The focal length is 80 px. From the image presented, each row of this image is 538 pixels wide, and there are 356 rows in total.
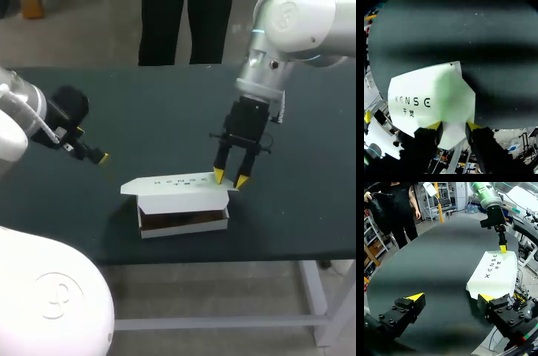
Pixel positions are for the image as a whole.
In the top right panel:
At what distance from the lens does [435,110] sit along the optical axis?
0.385 ft

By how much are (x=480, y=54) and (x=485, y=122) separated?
0.18 m

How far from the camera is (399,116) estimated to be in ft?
0.49

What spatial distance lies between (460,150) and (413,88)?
1006 millimetres

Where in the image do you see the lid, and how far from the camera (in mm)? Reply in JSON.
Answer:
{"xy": [429, 97], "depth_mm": 117}

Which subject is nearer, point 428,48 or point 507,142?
point 428,48

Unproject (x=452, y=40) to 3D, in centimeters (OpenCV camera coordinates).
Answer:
(0.2, -8.6, 12.3)

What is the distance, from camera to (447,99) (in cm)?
11.4

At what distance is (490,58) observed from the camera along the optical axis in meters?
0.12

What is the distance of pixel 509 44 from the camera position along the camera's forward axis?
87 mm

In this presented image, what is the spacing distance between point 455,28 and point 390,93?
23.4 cm

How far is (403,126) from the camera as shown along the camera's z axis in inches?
5.39

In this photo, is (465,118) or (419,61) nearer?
(465,118)

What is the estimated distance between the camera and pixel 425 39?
136 millimetres

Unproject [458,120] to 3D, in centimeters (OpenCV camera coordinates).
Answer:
(1.1, 5.3, 11.1)

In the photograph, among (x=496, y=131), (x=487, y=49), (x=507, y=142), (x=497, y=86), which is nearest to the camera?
(x=487, y=49)

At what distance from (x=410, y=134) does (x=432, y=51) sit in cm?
19.0

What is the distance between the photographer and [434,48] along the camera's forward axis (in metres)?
0.14
